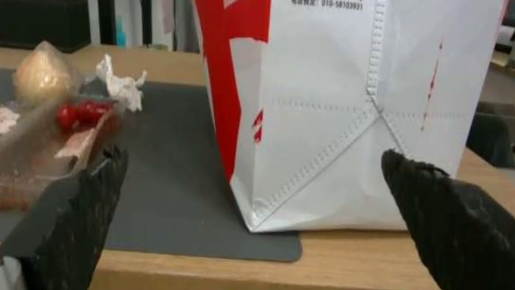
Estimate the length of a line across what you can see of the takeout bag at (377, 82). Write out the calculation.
Real size ≈ 24.6 cm
Opposite edges: (207, 82), (482, 82)
Size in pixels = 482 − 207 = 275 px
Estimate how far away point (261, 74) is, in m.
0.25
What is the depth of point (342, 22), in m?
0.24
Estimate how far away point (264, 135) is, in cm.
26.3
